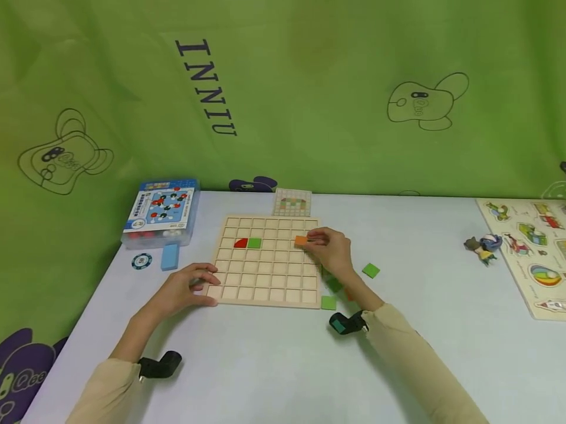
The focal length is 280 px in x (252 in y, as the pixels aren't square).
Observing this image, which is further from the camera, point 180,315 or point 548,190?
point 548,190

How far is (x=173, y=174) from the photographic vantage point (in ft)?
2.283

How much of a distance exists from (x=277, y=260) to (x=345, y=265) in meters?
0.151

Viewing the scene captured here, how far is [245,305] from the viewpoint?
1.639 ft

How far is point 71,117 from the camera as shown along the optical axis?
46.3cm

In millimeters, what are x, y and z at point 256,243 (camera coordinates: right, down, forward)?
(-55, 74, 587)

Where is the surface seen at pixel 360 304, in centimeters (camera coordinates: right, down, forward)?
(11.8, 15.7, 41.3)

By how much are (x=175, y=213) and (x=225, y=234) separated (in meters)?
0.118

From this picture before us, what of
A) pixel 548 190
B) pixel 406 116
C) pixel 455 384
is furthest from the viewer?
pixel 548 190

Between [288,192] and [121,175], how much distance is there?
0.375 meters

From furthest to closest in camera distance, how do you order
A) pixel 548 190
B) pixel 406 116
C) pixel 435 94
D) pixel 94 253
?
pixel 548 190, pixel 94 253, pixel 406 116, pixel 435 94

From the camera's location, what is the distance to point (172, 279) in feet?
1.540

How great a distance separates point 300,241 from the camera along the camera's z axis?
56.1cm

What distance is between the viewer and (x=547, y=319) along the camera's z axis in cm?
45.3

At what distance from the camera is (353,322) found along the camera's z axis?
41.2cm

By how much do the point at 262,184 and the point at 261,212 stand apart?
3.34 inches

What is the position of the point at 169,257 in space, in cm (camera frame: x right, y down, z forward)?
(-23.2, 10.4, 57.2)

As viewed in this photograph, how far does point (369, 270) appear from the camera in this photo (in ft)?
1.741

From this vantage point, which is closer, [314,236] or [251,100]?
[251,100]

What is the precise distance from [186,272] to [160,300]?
0.220ft

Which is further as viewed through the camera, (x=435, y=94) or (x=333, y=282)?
(x=333, y=282)

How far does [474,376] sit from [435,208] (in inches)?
14.19

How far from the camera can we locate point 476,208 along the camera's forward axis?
607 mm
